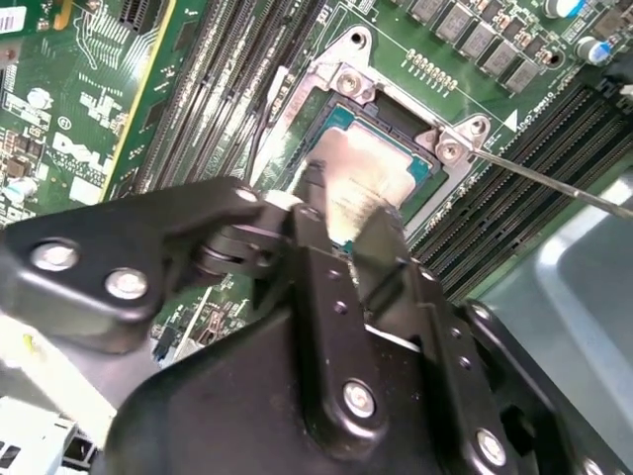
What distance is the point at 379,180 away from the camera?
155 millimetres

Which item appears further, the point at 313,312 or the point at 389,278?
the point at 389,278

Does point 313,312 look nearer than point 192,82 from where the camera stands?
Yes

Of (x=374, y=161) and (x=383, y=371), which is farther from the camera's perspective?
(x=374, y=161)

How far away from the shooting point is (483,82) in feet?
0.46

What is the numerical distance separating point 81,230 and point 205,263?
0.117ft

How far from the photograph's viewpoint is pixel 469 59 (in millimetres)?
135

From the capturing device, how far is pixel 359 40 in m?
0.14

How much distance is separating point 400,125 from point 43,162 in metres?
0.15

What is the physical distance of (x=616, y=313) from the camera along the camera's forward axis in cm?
13.8

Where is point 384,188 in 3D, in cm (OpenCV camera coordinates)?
(2.8, -1.9, 15.7)

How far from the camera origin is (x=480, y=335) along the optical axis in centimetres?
10.8

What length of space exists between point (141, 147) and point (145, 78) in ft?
0.12

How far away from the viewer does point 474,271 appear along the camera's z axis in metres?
0.18

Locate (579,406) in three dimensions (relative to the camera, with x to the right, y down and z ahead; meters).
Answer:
(0.090, 0.058, 0.133)

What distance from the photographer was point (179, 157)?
159 millimetres

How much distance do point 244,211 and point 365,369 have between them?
0.176ft

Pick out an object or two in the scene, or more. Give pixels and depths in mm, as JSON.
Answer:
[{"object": "thin lever", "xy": [555, 182], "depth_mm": 110}, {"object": "socket", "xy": [340, 79], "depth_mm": 137}]
